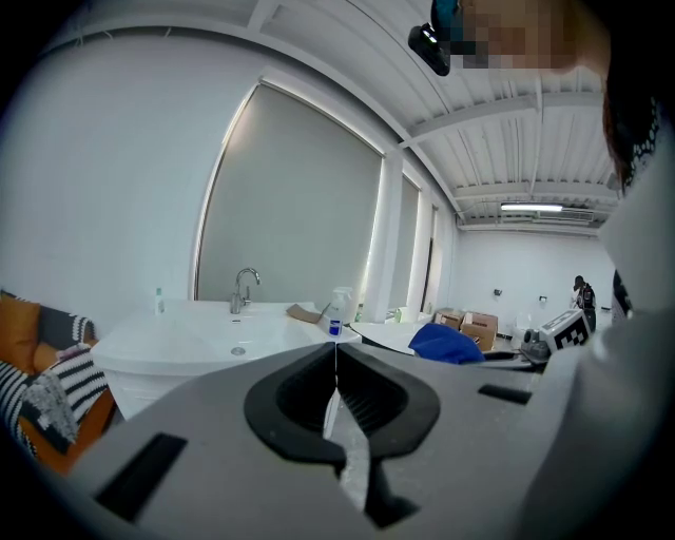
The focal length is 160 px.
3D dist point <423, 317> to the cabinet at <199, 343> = 3.07 m
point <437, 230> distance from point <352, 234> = 2.36 m
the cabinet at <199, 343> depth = 0.42 m
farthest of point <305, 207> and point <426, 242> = Point <426, 242>
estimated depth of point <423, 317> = 2.62 m
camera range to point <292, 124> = 1.03 m
